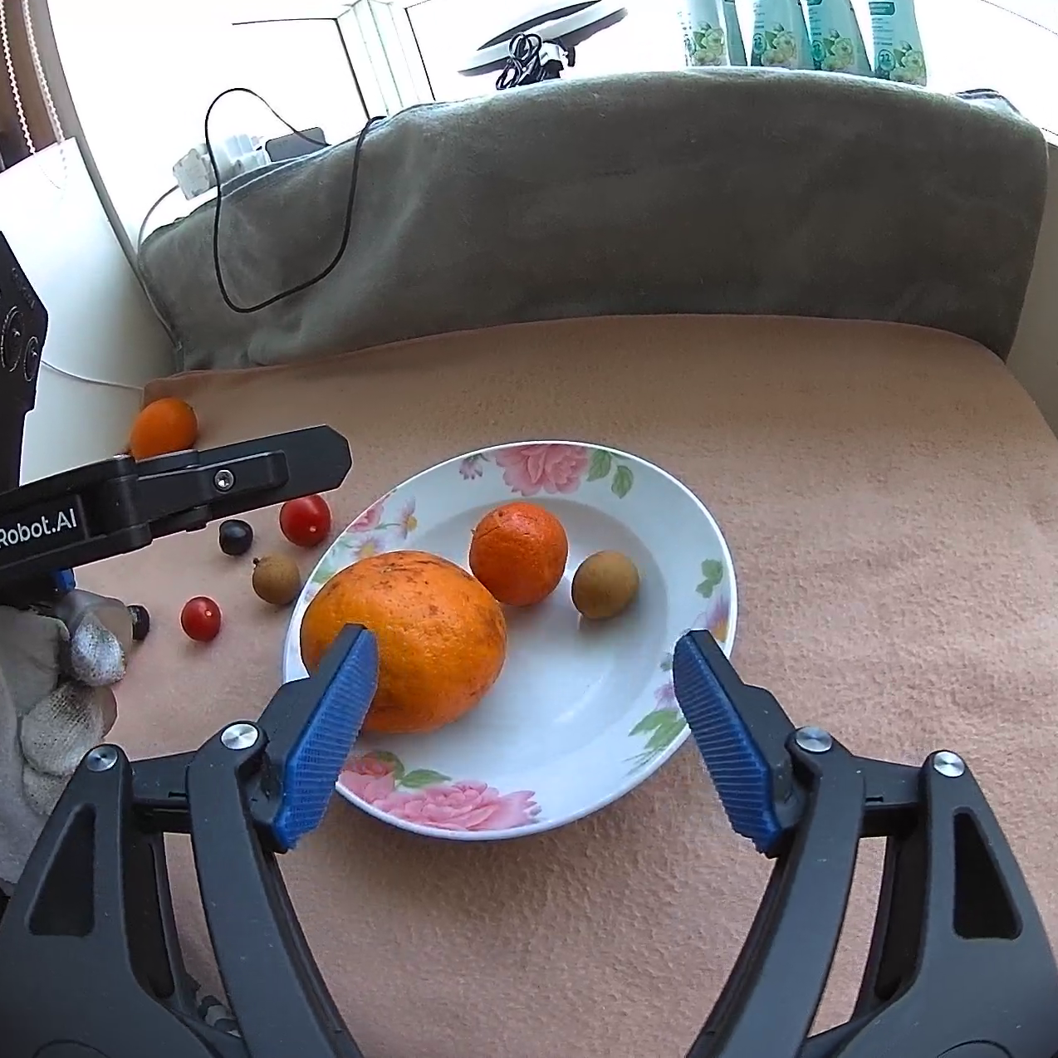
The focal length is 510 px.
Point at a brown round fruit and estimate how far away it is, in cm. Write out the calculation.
Position in the image: (603, 591)
Edges: (578, 611), (630, 559)
Size in pixels = √((630 - 578)² + (611 - 559)²) = 74 px
Physical size ≈ 2.9 cm
Depth = focal length · physical size / size in pixels = 510 · 2.9 / 74 = 20.0 cm
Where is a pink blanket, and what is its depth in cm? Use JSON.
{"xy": [931, 583], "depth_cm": 16.7}
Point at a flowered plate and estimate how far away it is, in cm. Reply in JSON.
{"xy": [580, 718], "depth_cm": 16.9}
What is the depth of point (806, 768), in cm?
6.5
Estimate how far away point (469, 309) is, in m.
0.362
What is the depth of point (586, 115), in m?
0.244
